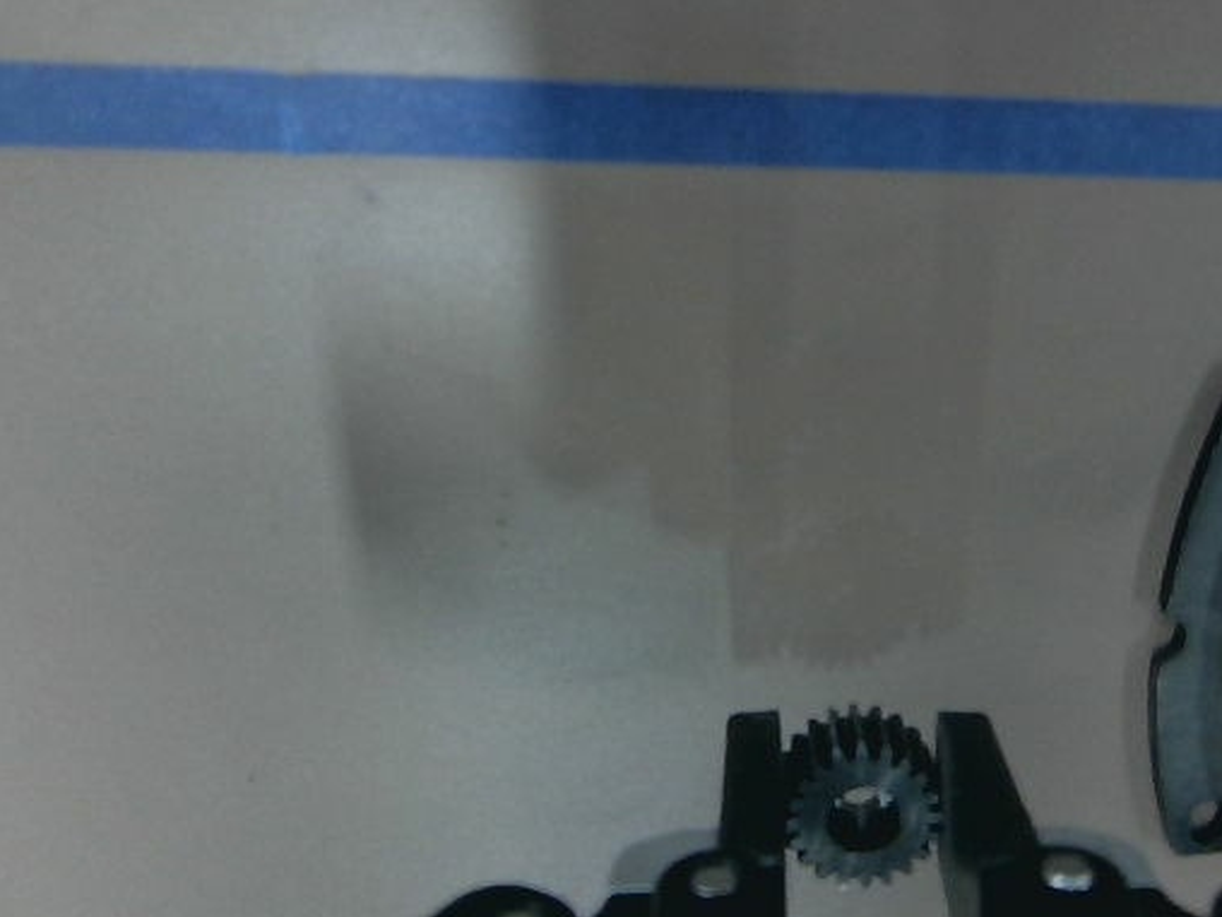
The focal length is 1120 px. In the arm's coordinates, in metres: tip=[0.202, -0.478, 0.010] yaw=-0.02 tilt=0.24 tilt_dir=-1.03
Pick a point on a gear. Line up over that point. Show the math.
Gear: pixel (864, 821)
Going straight down, the gripper lands at: (857, 782)
Gap right in the image ~ 0.000 m
Gap up in the image ~ -0.001 m
Image right, in the arm's axes = (cos(yaw), sin(yaw)) = (cos(-0.02), sin(-0.02)) = (1.000, -0.020)
Image up, in the arm's axes = (-sin(yaw), cos(yaw)) = (0.020, 1.000)
Move = gap right * image right + gap up * image up = 0.000 * (1.000, -0.020) + (-0.001) * (0.020, 1.000) = (0.000, -0.001) m
Goal = tip + move = (0.202, -0.478) + (0.000, -0.001) = (0.202, -0.479) m
Distance to move = sqrt(0.000**2 + (-0.001)**2) = 0.001 m
Lined up to begin with (within 0.02 m)? 0.001 < 0.02, so yes
